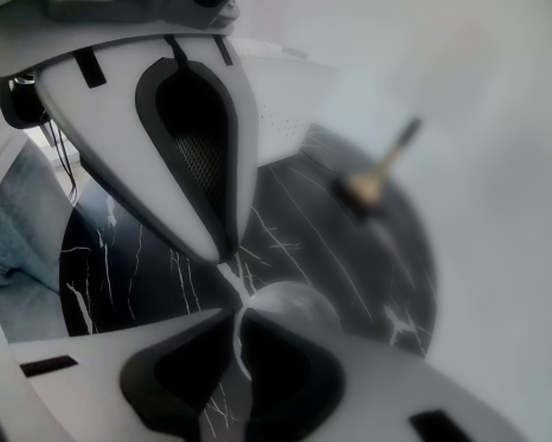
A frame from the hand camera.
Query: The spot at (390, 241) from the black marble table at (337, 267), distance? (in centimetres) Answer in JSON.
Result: {"value_cm": 16.4}
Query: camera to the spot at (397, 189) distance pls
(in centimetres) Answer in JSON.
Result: {"value_cm": 49.4}
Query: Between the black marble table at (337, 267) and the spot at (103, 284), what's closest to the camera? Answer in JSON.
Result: {"value": "spot at (103, 284)"}
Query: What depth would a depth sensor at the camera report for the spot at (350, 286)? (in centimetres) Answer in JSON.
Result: {"value_cm": 28.4}
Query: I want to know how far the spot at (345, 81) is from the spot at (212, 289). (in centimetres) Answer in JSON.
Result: {"value_cm": 76.4}
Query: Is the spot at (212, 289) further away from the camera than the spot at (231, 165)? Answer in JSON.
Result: {"value": true}
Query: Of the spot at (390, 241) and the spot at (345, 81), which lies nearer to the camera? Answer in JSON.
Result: {"value": "spot at (390, 241)"}
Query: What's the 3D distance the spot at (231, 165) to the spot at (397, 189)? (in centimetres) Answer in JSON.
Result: {"value_cm": 55.7}
